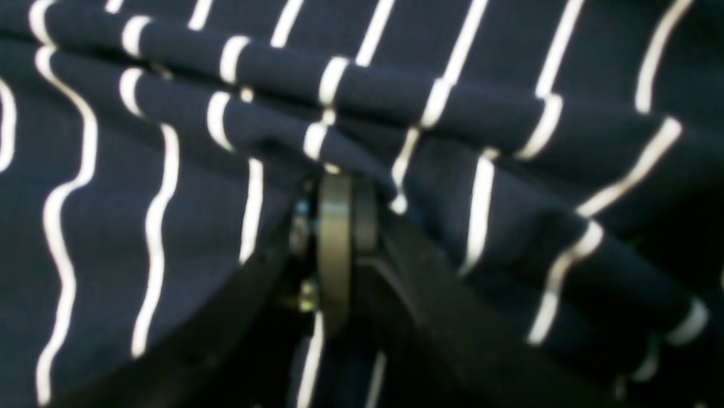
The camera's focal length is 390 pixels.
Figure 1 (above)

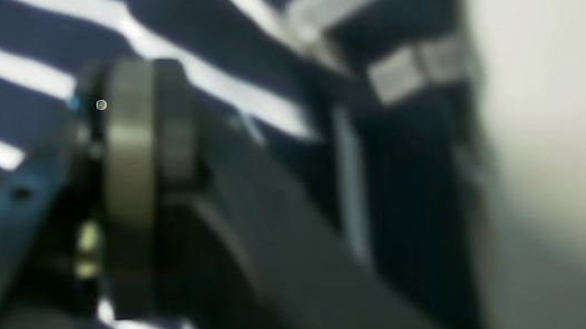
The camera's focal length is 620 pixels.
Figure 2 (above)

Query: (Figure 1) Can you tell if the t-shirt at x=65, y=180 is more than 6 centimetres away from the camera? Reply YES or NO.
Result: YES
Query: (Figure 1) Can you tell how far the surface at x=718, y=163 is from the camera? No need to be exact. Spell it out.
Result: eleven centimetres
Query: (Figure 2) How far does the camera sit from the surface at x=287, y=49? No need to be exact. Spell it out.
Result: eighteen centimetres
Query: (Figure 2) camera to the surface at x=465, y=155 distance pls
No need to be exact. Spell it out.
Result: seventeen centimetres
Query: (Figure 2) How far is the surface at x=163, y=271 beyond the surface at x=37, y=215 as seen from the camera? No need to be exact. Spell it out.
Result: two centimetres
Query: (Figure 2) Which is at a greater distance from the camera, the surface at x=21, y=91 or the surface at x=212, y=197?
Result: the surface at x=21, y=91
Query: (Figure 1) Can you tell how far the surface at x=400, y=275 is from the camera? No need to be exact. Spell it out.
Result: eight centimetres
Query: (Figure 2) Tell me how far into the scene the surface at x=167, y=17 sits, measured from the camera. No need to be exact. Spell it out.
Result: eighteen centimetres
